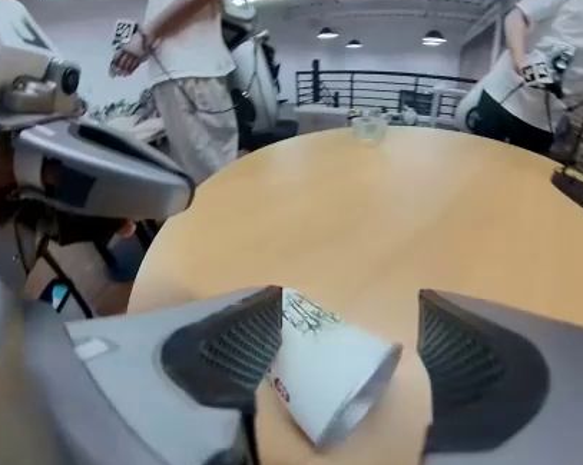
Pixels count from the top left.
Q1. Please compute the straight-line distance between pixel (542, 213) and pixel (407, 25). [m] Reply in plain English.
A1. Pixel (407, 25) lies at a distance from pixel (542, 213) of about 5.197 m.

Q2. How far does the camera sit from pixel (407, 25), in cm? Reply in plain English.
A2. Looking through the camera, pixel (407, 25) is about 267.8 cm away.

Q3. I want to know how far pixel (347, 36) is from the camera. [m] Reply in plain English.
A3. The depth of pixel (347, 36) is 3.158 m.

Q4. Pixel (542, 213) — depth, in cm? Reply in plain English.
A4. From the viewpoint of this photo, pixel (542, 213) is 20.9 cm away.

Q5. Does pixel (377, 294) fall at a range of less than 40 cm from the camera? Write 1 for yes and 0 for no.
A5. 1

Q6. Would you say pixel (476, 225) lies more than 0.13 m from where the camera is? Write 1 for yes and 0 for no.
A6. 1

